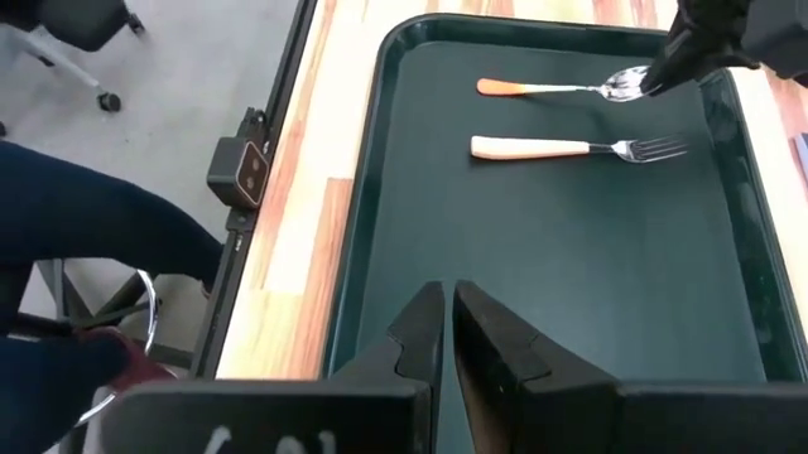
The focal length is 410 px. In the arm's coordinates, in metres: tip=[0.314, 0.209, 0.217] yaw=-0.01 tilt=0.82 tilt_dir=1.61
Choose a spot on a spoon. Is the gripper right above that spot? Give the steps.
Spoon: pixel (621, 90)
Going straight down, the gripper lands at: (439, 387)
Offset right in the picture ≈ 0.196 m
Offset up in the picture ≈ 0.288 m
Picture right, in the arm's axes = (cos(yaw), sin(yaw)) = (cos(-0.01), sin(-0.01)) = (1.000, -0.010)
Picture up, in the arm's axes = (-sin(yaw), cos(yaw)) = (0.010, 1.000)
Move = offset right × picture right + offset up × picture up = 0.196 × (1.000, -0.010) + 0.288 × (0.010, 1.000) = (0.199, 0.286) m
Target = tip + move = (0.314, 0.209) + (0.199, 0.286) = (0.513, 0.495) m
Length of the move = √(0.199² + 0.286²) = 0.348 m
Lined up (within 0.02 m)? 0.348 ≥ 0.02, so no
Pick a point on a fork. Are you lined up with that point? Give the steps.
Fork: pixel (498, 149)
Going straight down, the gripper lands at: (439, 387)
Offset right in the picture ≈ 0.060 m
Offset up in the picture ≈ 0.207 m
Picture right, in the arm's axes = (cos(yaw), sin(yaw)) = (cos(-0.01), sin(-0.01)) = (1.000, -0.010)
Picture up, in the arm's axes = (-sin(yaw), cos(yaw)) = (0.010, 1.000)
Move = offset right × picture right + offset up × picture up = 0.060 × (1.000, -0.010) + 0.207 × (0.010, 1.000) = (0.062, 0.206) m
Target = tip + move = (0.314, 0.209) + (0.062, 0.206) = (0.376, 0.415) m
Length of the move = √(0.062² + 0.206²) = 0.215 m
Lined up (within 0.02 m)? 0.215 ≥ 0.02, so no
